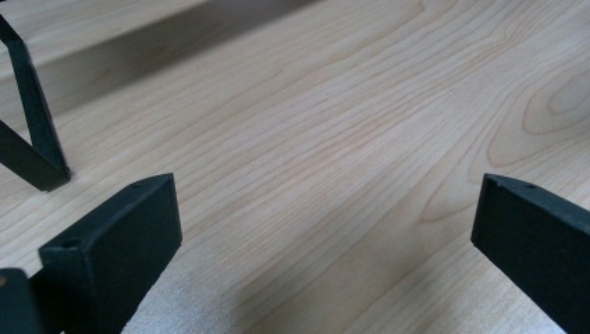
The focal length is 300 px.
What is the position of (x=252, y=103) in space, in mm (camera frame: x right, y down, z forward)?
(-35, -52, 248)

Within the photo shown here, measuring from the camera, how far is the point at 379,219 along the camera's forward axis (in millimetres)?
188

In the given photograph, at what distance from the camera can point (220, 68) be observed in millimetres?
268

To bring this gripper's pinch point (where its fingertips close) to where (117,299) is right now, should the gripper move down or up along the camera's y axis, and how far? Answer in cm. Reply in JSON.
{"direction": "down", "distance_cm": 2.1}

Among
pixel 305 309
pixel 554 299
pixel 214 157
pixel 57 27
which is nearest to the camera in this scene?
pixel 554 299

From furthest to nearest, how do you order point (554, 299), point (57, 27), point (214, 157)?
point (57, 27) → point (214, 157) → point (554, 299)

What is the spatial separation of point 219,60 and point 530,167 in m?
0.258

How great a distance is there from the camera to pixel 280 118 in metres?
0.239

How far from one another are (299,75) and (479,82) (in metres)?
0.151

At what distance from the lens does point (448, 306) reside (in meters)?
0.157

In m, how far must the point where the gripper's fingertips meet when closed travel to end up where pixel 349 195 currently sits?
0.089

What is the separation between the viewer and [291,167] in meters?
0.212

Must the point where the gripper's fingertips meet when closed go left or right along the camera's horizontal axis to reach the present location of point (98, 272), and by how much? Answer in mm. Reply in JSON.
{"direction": "left", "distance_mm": 48}

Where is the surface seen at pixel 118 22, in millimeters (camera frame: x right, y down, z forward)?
(-180, -148, 307)

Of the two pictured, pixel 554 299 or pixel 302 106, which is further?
pixel 302 106

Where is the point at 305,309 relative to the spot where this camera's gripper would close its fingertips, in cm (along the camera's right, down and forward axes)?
(-0.4, 6.8, 4.6)

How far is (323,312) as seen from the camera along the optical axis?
0.158m

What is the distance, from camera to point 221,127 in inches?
9.26

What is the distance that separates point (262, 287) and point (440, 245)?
10.6 centimetres

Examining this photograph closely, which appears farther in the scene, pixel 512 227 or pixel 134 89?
pixel 134 89

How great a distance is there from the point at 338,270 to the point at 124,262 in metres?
0.127

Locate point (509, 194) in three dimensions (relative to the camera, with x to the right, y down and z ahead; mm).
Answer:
(58, 7, 81)

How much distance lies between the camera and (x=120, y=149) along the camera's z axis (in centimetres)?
22.1

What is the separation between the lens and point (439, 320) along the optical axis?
0.504ft

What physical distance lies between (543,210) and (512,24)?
0.997 ft

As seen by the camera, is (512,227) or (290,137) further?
(290,137)

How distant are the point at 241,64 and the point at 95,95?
0.124 metres
